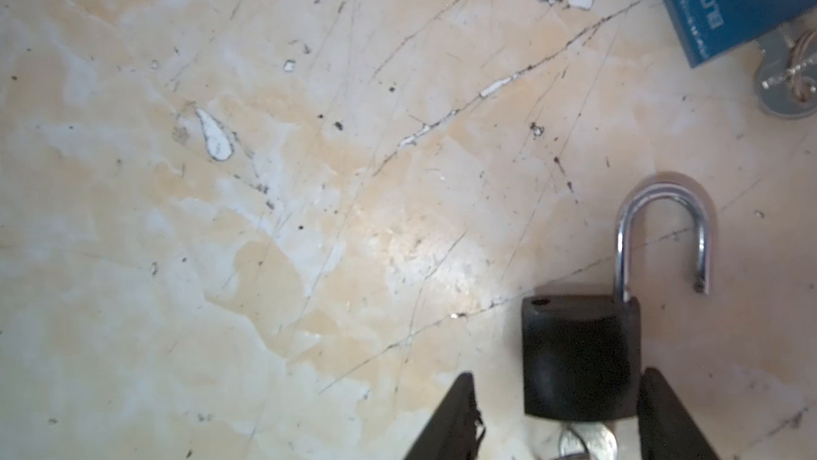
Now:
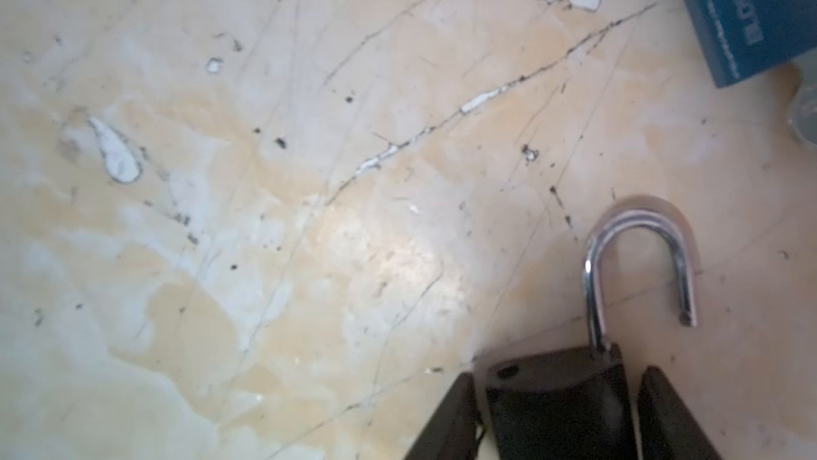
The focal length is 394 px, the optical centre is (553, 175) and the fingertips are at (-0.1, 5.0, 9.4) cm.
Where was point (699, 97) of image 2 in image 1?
[678, 77]
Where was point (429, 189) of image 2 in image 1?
[455, 161]
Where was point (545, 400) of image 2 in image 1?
[570, 327]
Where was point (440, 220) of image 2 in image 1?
[463, 187]
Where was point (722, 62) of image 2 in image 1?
[692, 45]
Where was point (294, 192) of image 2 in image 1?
[348, 165]
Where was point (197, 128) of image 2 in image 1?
[275, 115]
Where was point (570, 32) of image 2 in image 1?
[569, 27]
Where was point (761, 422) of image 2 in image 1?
[745, 367]
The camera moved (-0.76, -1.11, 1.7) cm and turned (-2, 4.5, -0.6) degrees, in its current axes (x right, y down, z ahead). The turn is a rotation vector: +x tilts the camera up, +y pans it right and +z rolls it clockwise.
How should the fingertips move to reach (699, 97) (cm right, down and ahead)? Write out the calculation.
In image 1: (678, 77)
Lens distortion: small
Without the rotation = (678, 77) rotated by (2, -4.5, 0.6) degrees = (647, 66)
Parallax in x = 647 - 699 = -52 px
Pixels from centre = 647 - 553 = 94 px
Depth = (focal length * move right - pixels from centre * move ahead) / parallax = (394 * (-0.76) - 94 * 1.7) / (-52) = (-299.44 - 159.8) / (-52) = -459.24 / (-52) = 8.8 cm
Right of the camera ~ 3.3 cm
Down from the camera ~ -1.6 cm
Offset = (right, down, depth) - fingertips = (3.3, -1.6, 8.8) - (-0.1, 5.0, 9.4) = (3.4, -6.6, -0.6) cm
Between the fingers? no
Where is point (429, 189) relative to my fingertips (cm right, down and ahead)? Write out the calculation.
In image 1: (455, 161)
Lens distortion: small
Without the rotation = (455, 161) rotated by (2, -4.5, 0.6) degrees = (421, 145)
Parallax in y = 145 - 189 = -44 px
Pixels from centre = 145 - 175 = -30 px
Depth = (focal length * move down - pixels from centre * move ahead) / parallax = (394 * (-1.11) - (-30) * 1.7) / (-44) = (-437.34 - (-51)) / (-44) = -386.34 / (-44) = 8.8 cm
Right of the camera = (x - centre x) * depth / focal length = (429 - 553) * 8.8 / 394 = -2.8 cm
Down from the camera = (y - centre y) * depth / focal length = (189 - 175) * 8.8 / 394 = 0.3 cm
Offset = (right, down, depth) - fingertips = (-2.8, 0.3, 8.8) - (-0.1, 5.0, 9.4) = (-2.7, -4.7, -0.6) cm
Between the fingers? no
